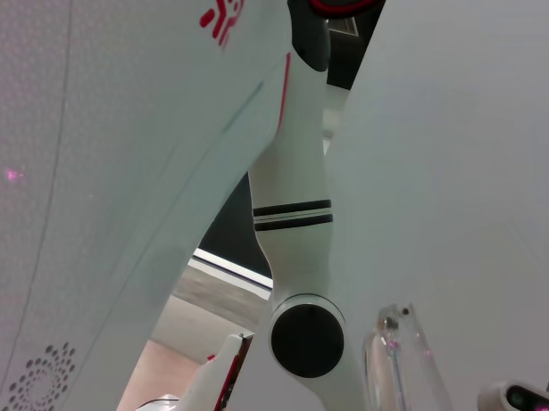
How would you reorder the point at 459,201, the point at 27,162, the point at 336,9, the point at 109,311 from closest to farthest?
the point at 27,162 < the point at 109,311 < the point at 336,9 < the point at 459,201

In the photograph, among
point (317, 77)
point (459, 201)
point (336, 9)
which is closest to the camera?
point (336, 9)

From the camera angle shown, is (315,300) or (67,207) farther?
(315,300)

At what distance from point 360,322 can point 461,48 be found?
0.411 metres

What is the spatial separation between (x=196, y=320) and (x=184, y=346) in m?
0.461

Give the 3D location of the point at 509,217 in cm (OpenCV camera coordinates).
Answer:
(30.9, 1.5, 71.6)

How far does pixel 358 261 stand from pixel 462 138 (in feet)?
0.730

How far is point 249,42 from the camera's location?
27.0 centimetres

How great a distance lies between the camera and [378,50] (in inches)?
31.49

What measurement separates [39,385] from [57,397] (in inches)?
0.77

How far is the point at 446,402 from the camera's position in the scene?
68.5 centimetres

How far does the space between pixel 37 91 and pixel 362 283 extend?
0.632m

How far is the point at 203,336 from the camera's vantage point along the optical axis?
3.449m

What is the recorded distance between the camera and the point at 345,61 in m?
3.495

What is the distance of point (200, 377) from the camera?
1876mm

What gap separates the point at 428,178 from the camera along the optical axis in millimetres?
750

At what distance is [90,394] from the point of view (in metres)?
0.271

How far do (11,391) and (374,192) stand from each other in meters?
0.615

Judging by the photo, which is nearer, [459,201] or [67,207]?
[67,207]

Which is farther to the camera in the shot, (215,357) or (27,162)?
(215,357)

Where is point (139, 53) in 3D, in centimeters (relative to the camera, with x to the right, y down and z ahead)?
(-4.8, -5.5, 19.5)

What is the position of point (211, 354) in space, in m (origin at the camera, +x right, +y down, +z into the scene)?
(-0.379, 0.892, 3.240)

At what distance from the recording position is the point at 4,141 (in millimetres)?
163
